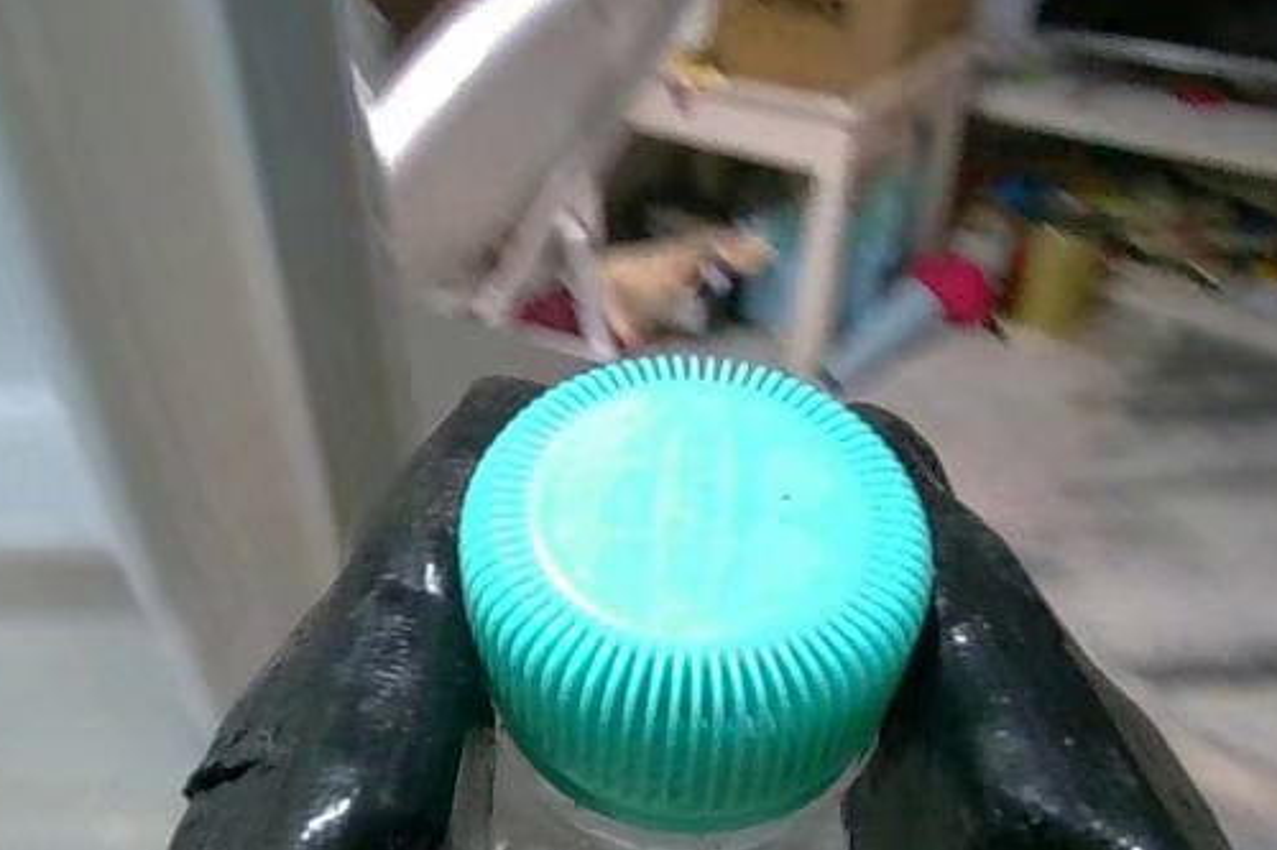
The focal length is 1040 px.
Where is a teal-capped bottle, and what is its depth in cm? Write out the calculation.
Location: (695, 550)
Edges: (496, 704), (887, 704)
Span in the image = 887 - 496 = 391 px
Real span: about 2.5 cm
Depth = focal length * real span / span in the image = 1040 * 2.5 / 391 = 6.6 cm
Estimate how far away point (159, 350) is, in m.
0.258
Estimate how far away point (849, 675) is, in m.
0.063
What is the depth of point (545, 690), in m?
0.064
